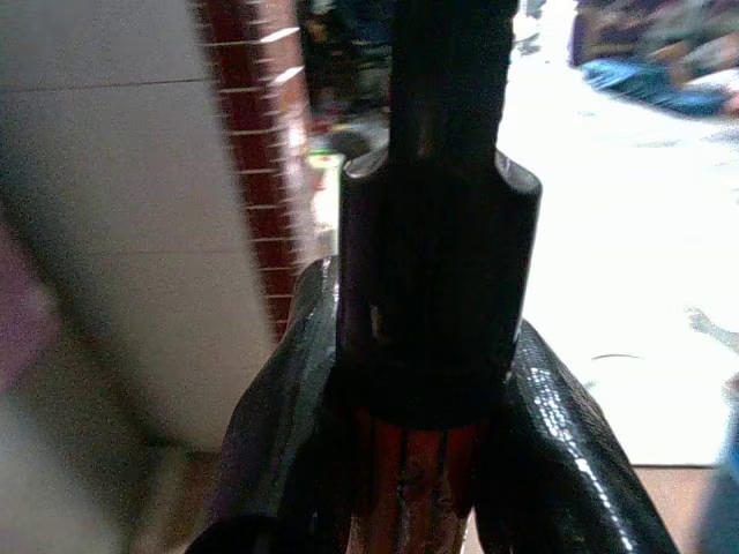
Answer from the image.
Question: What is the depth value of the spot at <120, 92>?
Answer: Around 22 inches.

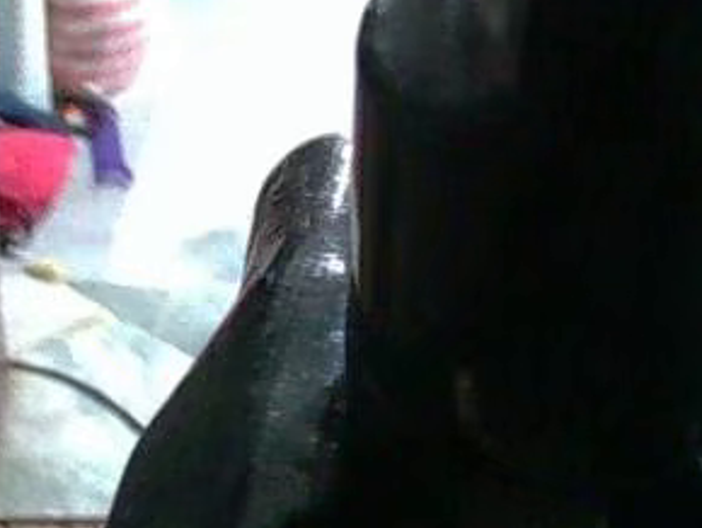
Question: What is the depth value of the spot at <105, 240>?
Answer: Around 47 inches.

